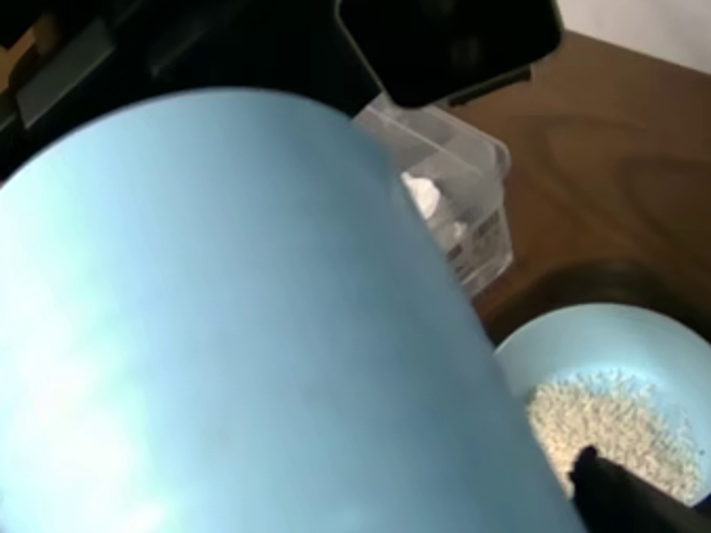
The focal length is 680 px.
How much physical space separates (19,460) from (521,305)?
0.41 meters

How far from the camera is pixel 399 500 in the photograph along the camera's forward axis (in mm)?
67

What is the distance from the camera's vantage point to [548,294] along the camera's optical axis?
1.507 feet

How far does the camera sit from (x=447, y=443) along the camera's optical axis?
0.07 meters

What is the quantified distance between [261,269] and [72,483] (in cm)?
3.3

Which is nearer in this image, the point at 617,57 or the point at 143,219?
the point at 143,219

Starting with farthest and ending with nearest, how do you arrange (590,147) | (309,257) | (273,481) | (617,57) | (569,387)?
(617,57)
(590,147)
(569,387)
(309,257)
(273,481)

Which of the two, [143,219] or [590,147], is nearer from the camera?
[143,219]

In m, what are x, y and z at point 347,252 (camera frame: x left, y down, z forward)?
(0.001, -0.002, 0.089)

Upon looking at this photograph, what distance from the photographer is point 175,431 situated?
0.07 metres

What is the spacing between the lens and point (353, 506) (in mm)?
66

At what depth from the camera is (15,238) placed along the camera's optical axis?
8.8cm

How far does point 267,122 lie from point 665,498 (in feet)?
0.23

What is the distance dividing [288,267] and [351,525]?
3.2 centimetres

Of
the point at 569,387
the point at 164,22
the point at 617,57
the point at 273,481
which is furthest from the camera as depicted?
the point at 617,57

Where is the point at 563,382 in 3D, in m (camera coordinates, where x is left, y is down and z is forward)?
(-0.117, 0.067, 0.406)

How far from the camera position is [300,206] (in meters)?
0.09

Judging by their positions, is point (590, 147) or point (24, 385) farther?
point (590, 147)

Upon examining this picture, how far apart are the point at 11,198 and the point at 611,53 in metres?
0.58

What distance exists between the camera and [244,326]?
0.08 m

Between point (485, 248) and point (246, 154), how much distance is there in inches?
14.48

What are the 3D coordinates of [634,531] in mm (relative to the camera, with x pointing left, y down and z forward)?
(-34, 33, 89)

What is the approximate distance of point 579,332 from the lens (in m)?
0.39
